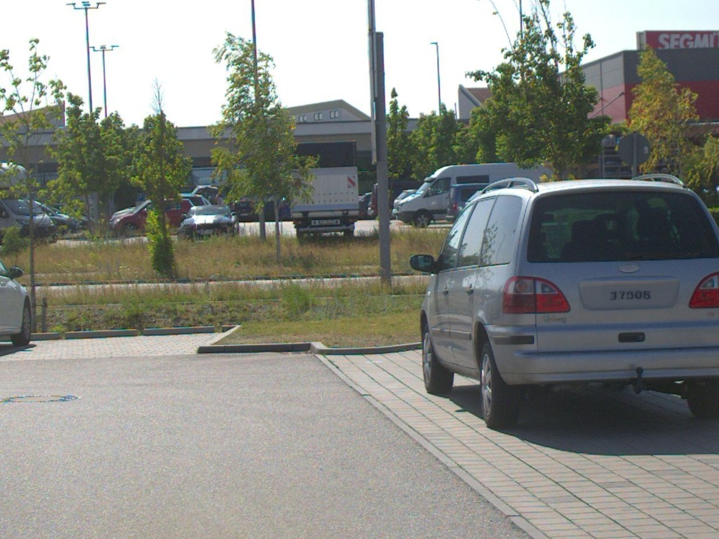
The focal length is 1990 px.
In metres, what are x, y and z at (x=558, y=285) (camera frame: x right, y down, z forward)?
(1.33, 0.11, 13.35)

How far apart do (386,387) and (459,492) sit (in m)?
6.89

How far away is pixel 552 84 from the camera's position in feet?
109

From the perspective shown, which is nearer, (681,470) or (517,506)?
(517,506)

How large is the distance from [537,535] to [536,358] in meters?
3.99

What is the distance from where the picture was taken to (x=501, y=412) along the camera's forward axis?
14.3 metres

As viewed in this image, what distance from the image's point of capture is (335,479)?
457 inches

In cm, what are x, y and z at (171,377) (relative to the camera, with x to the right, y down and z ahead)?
(-181, 103, 1924)

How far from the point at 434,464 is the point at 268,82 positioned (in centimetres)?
4973

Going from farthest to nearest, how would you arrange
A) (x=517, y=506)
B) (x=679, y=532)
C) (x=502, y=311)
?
(x=502, y=311) → (x=517, y=506) → (x=679, y=532)

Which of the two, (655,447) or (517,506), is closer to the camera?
(517,506)

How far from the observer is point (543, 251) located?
13568mm

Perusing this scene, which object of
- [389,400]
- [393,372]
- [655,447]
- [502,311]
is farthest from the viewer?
[393,372]

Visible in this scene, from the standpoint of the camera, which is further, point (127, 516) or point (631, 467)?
point (631, 467)

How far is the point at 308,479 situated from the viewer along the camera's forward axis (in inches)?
456

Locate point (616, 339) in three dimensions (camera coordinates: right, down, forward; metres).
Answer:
(1.73, 0.47, 13.48)

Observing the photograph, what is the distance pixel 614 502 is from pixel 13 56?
75.7 ft

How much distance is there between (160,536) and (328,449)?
144 inches

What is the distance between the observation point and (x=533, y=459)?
41.2ft

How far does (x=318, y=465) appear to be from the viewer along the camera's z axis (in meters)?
12.2

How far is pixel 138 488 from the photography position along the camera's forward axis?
1117 centimetres

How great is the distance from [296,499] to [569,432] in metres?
3.65

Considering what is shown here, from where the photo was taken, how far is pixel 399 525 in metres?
9.81
